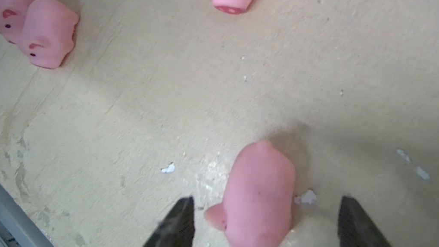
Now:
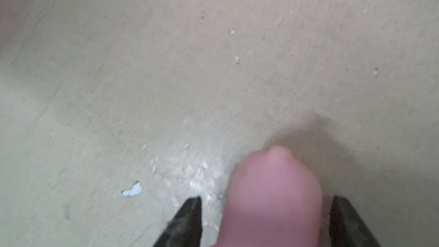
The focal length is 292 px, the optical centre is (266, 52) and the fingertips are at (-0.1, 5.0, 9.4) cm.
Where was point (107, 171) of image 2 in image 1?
[152, 154]
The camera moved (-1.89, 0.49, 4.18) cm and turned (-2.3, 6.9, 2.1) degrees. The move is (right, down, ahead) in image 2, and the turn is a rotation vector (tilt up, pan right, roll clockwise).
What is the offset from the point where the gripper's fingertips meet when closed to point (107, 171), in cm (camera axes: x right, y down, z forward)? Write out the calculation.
Same point in image 1: (152, 154)
Lens distortion: small, but non-square pixels can throw off triangulation
Depth ≈ 12.4 cm
Right of the camera ≈ -6.8 cm
Down from the camera ≈ 4.7 cm
Offset = (right, down, depth) - fingertips = (-6.8, 4.7, 12.4) - (-0.1, 5.0, 9.4) = (-6.7, -0.3, 3.0) cm
Is that point where the fingertips would close? no
